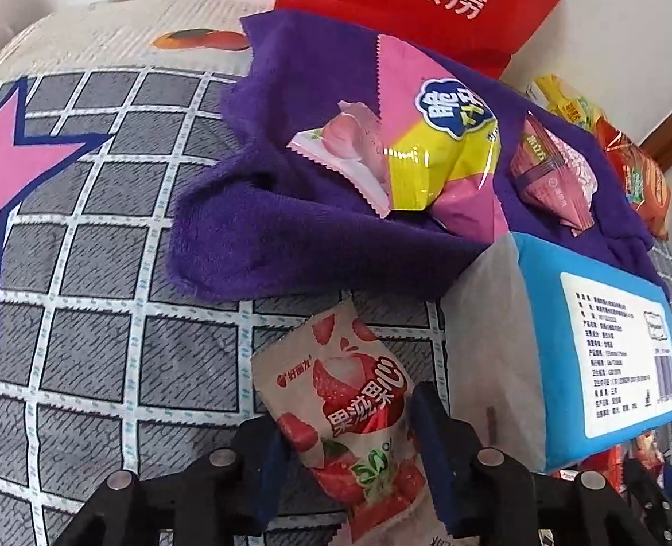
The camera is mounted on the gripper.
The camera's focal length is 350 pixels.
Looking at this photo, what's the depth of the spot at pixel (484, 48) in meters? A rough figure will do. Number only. 0.26
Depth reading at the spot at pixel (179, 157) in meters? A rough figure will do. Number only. 0.16
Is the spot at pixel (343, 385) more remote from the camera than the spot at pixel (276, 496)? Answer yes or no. yes
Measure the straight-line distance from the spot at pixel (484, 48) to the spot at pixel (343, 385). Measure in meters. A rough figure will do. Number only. 0.31
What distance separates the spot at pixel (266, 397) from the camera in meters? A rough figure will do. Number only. 0.10
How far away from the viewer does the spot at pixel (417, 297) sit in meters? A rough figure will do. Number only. 0.16
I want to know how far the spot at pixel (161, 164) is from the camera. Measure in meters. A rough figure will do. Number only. 0.15
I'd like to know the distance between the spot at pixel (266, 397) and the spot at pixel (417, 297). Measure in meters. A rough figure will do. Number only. 0.09
